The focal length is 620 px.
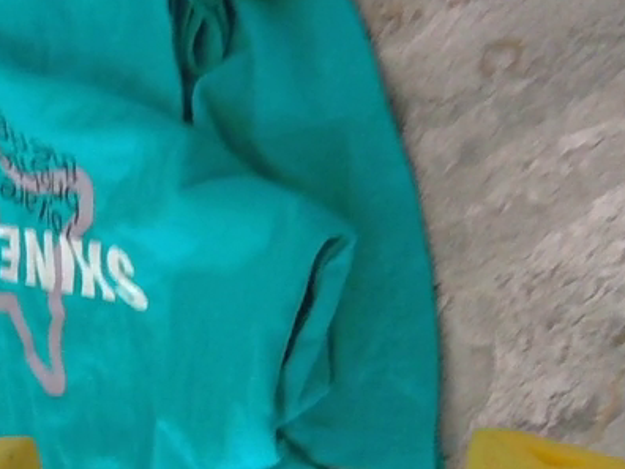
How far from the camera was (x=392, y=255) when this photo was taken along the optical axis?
0.223m

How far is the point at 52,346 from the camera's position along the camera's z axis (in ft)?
1.095

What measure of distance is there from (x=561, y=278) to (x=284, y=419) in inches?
3.93

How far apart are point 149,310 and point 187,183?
89 millimetres

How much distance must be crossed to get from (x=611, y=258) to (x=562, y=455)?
120 millimetres

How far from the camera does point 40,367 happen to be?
340 mm

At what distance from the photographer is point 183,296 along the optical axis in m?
0.260

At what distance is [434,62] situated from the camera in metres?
0.215

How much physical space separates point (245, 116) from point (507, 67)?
0.098m

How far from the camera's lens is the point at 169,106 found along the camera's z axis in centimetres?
26.0

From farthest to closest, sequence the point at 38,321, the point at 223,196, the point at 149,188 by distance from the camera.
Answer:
the point at 38,321, the point at 149,188, the point at 223,196

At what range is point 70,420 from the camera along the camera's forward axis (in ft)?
1.070

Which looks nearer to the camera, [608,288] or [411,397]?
[608,288]

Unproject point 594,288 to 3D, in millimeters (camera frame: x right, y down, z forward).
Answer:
(83, 16, 192)

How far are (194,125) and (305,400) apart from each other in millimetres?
116

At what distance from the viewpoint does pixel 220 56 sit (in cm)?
24.9

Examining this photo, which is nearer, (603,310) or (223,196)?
(603,310)

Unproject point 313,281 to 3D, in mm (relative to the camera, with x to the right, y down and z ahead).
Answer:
(0, 15, 194)

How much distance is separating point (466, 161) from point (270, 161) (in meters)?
0.072

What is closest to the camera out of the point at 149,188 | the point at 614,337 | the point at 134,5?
the point at 614,337

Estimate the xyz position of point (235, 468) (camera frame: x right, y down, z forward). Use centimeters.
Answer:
(-2.8, 8.5, 22.2)

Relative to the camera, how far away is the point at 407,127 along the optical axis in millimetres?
221
